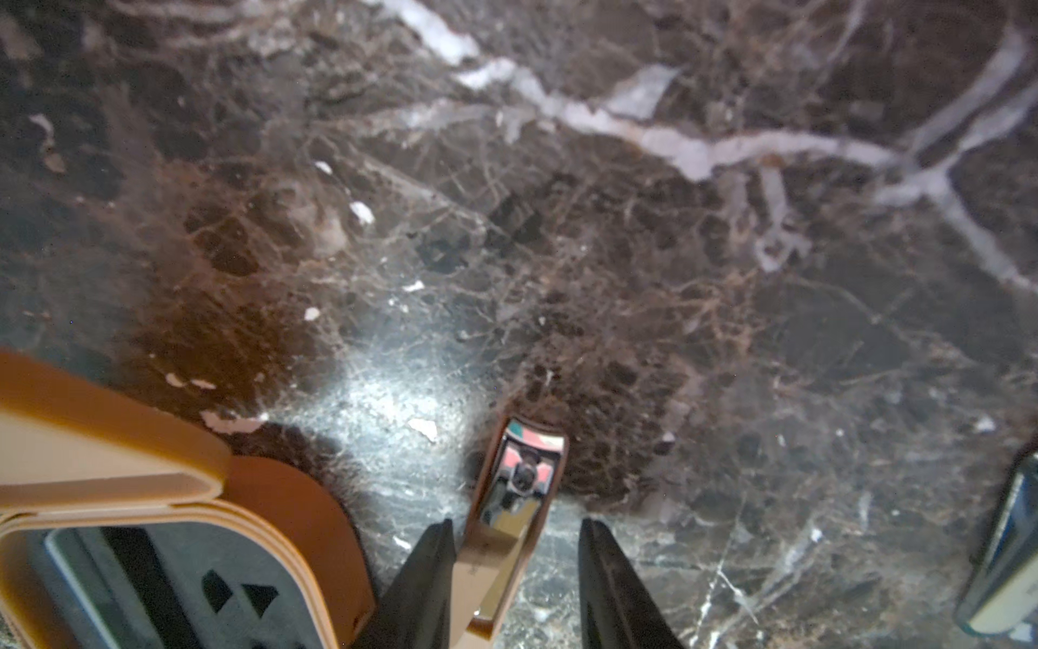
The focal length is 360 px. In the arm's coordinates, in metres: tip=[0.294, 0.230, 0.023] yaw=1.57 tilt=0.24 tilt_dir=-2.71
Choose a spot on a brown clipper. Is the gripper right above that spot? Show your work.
Brown clipper: at (521, 477)
Spot straight below the gripper: (518, 526)
Gap right in the picture: about 0.001 m
Gap up in the picture: about 0.012 m
Picture right, in the arm's axes = (cos(yaw), sin(yaw)) = (cos(1.57), sin(1.57)) = (0.001, 1.000)
Picture up, in the arm's axes = (-sin(yaw), cos(yaw)) = (-1.000, 0.001)
Move = gap right * picture right + gap up * picture up = 0.001 * (0.001, 1.000) + 0.012 * (-1.000, 0.001) = (-0.012, 0.001) m
New position = tip + move = (0.294, 0.230) + (-0.012, 0.001) = (0.282, 0.231) m
Length of the move = sqrt((-0.012)^2 + 0.001^2) = 0.012 m
Lined up (within 0.02 m)? 0.012 < 0.02, so yes
